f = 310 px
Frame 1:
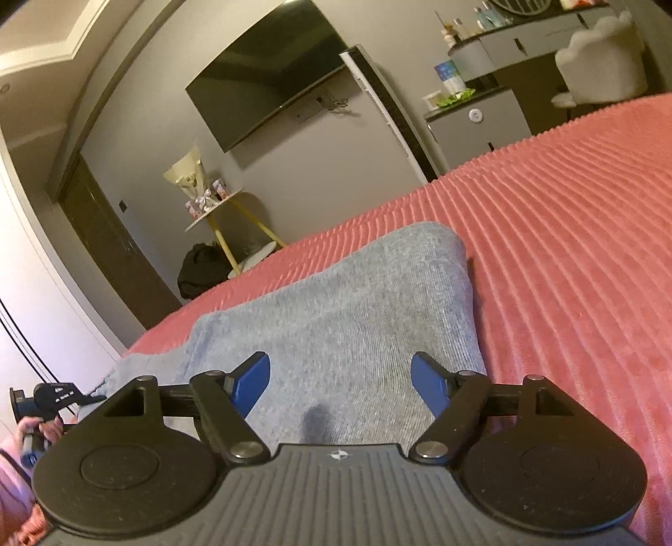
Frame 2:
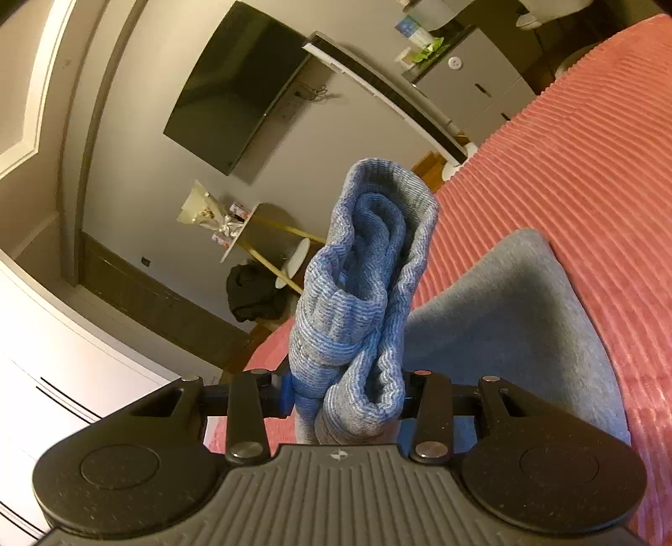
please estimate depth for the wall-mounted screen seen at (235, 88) 60.5 inches
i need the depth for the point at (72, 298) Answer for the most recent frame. 104.3 inches
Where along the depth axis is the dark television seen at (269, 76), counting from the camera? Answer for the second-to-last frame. 60.5 inches
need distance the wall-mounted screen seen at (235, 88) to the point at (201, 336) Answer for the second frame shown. 97.3 inches
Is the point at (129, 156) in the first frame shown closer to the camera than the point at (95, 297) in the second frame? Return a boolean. true
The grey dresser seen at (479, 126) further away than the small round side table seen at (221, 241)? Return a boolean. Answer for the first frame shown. false
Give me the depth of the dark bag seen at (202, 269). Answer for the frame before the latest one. 81.4 inches
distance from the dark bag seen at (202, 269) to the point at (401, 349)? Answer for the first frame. 84.4 inches
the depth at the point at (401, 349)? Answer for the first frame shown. 6.9 inches
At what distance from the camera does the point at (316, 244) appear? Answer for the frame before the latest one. 19.8 inches
